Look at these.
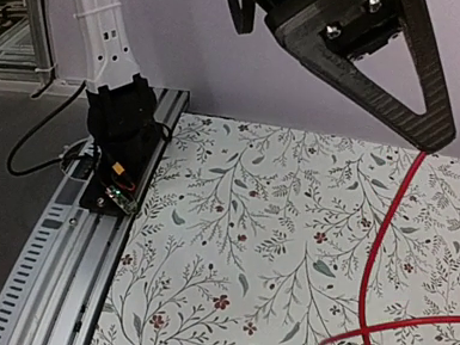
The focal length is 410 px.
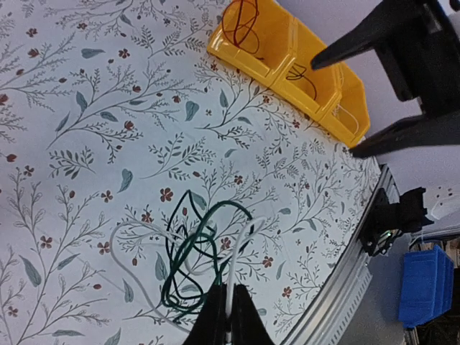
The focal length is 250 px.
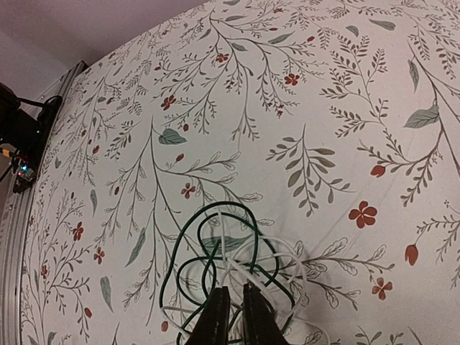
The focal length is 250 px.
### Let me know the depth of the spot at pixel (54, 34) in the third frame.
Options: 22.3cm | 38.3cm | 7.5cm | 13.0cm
38.3cm

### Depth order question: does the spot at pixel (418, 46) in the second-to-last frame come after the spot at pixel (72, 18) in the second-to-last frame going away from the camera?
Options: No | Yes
No

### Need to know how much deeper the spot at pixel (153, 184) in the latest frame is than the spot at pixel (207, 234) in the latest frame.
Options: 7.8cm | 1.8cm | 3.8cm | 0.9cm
3.8cm

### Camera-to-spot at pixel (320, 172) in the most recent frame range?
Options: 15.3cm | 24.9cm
15.3cm

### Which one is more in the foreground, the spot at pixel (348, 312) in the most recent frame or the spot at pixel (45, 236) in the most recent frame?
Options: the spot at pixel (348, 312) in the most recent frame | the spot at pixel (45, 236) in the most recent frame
the spot at pixel (348, 312) in the most recent frame

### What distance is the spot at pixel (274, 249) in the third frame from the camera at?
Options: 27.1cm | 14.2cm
14.2cm

